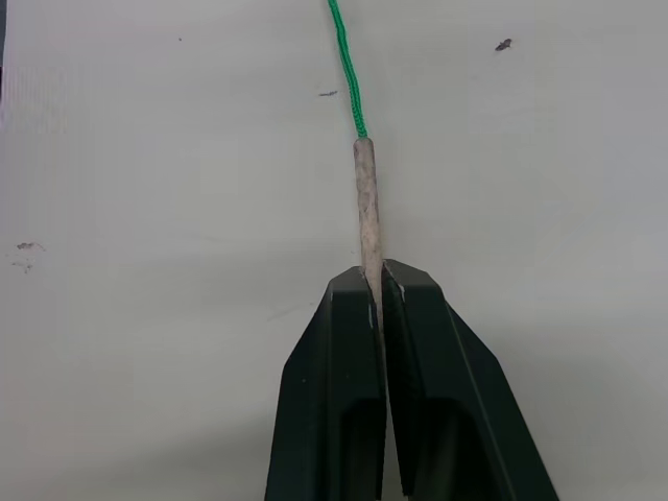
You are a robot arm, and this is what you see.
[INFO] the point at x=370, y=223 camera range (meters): 0.102
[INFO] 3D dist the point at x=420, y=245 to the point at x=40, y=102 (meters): 0.125
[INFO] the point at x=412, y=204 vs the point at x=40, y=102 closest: point at x=412, y=204
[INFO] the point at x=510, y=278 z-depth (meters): 0.100
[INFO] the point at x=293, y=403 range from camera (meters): 0.062
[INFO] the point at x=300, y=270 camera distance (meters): 0.101
